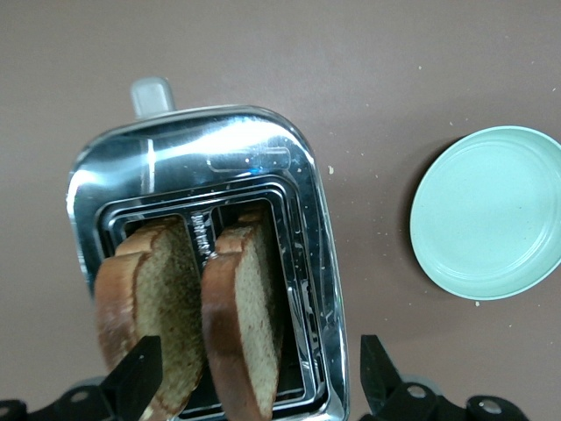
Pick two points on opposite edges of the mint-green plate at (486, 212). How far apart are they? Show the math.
Physical size ≈ 19.9 cm
Edge pixels: (485, 129), (485, 299)
Apparent size = 299 − 129 = 170 px
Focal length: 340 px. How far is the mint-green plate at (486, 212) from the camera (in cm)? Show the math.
Distance = focal length × physical size ÷ apparent size = 340 × 19.9 ÷ 170 = 39.8 cm
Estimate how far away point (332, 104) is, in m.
0.37
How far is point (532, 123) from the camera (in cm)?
38.3
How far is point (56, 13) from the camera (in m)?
0.33
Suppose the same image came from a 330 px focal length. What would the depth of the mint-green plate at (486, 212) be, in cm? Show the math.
Distance = focal length × physical size ÷ apparent size = 330 × 19.9 ÷ 170 = 38.6 cm
